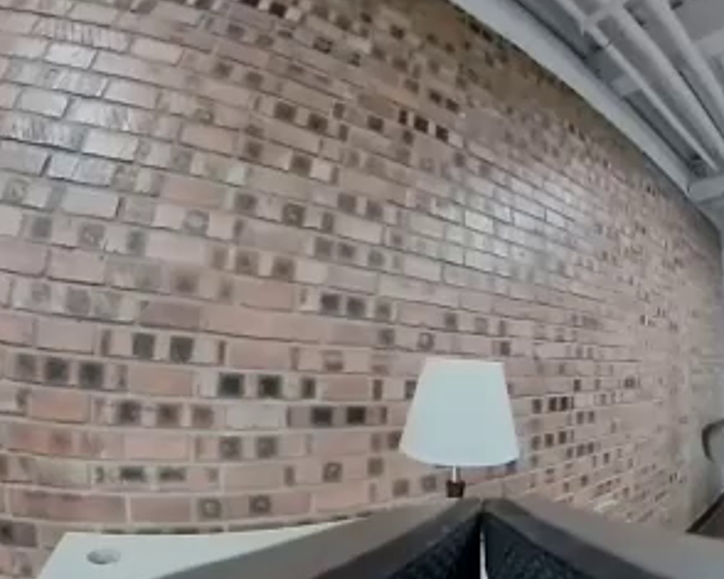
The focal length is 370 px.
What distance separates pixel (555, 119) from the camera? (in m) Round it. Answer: Around 1.25 metres.
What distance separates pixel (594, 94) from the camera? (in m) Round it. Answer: Around 1.41 metres.
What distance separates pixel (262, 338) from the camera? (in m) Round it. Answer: Around 0.75 metres.
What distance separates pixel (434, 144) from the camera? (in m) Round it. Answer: Around 0.99 metres.
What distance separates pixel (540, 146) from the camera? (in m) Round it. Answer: Around 1.18 metres.
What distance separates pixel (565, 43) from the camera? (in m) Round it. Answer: Around 1.43 metres.
